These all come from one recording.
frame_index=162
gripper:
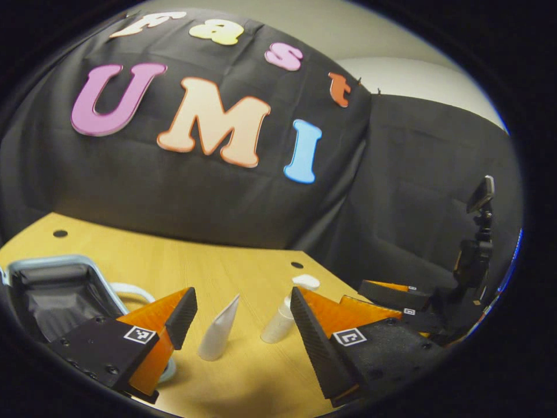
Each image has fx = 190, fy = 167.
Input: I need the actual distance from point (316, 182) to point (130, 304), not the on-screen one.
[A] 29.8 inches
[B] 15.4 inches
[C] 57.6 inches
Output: A
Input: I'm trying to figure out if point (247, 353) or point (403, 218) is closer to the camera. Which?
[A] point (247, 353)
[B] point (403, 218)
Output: A
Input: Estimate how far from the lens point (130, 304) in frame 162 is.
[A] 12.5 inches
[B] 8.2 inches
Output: B
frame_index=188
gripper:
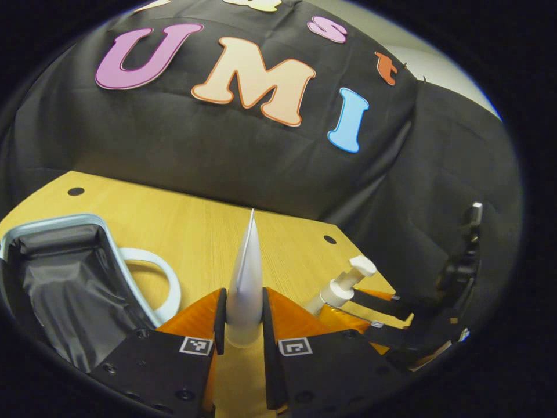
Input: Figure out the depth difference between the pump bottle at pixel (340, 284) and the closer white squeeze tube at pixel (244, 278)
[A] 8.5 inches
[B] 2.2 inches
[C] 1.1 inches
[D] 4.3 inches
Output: D
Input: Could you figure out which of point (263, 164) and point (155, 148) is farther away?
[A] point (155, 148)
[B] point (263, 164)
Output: B
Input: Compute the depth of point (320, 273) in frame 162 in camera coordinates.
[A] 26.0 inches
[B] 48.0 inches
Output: A
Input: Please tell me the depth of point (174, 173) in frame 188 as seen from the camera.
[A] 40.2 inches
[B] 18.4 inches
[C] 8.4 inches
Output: B
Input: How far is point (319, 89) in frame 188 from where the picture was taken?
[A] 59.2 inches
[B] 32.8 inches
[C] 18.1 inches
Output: C
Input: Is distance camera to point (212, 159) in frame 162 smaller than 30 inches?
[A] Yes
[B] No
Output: A
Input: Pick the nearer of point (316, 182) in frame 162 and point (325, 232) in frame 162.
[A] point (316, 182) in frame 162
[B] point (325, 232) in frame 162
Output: A
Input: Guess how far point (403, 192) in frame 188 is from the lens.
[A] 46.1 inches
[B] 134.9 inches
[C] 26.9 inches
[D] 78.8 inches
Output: C
